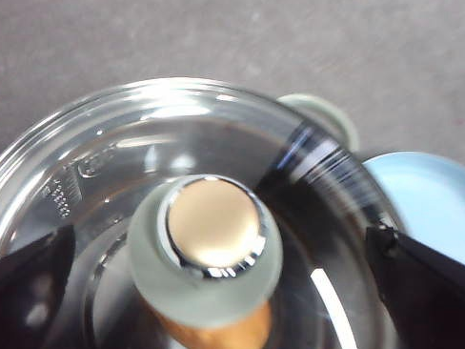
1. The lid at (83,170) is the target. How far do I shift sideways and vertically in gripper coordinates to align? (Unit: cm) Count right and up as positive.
-8.5, -3.4
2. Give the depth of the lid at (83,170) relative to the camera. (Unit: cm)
26.6
